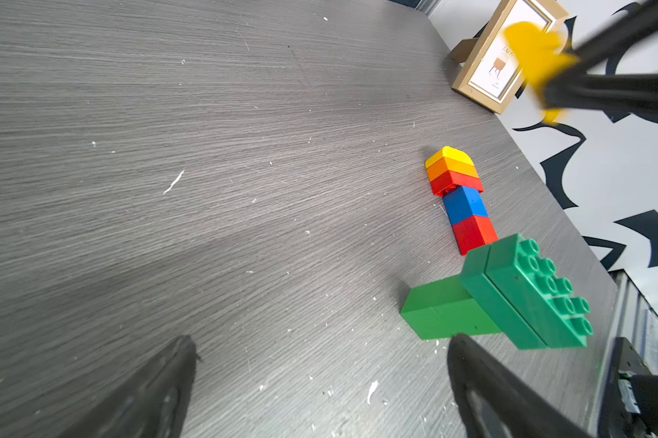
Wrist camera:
the green block at pixel (440,312) along-axis offset from the fingertips: 3.4 in.
end effector tip to the green lego brick at pixel (524,274) distance: 5.5 in.
hand lateral shift for the green block at pixel (440,312): Right 3.8 in.
